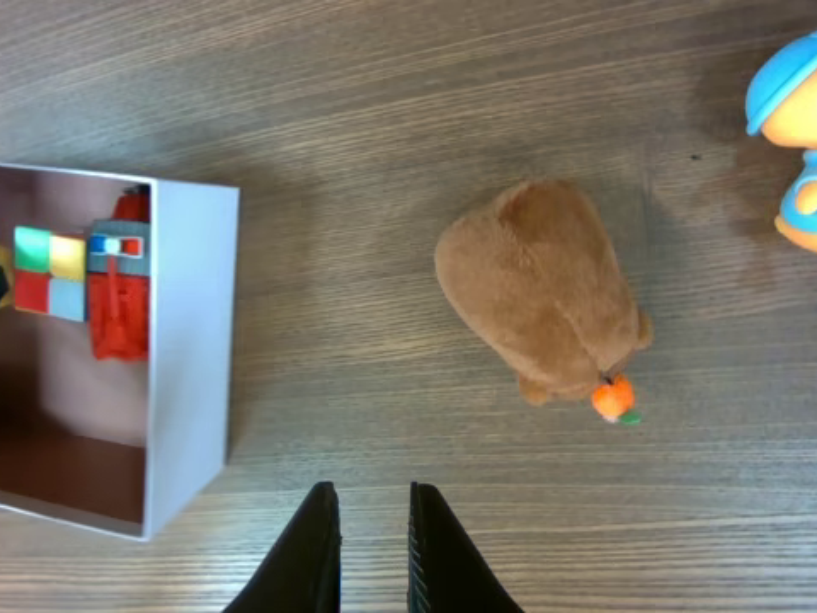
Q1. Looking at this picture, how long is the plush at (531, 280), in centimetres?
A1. Roughly 12.1 cm.

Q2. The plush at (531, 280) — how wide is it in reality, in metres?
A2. Looks like 0.067 m.

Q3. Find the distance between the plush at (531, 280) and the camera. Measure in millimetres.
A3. About 237 mm from the camera.

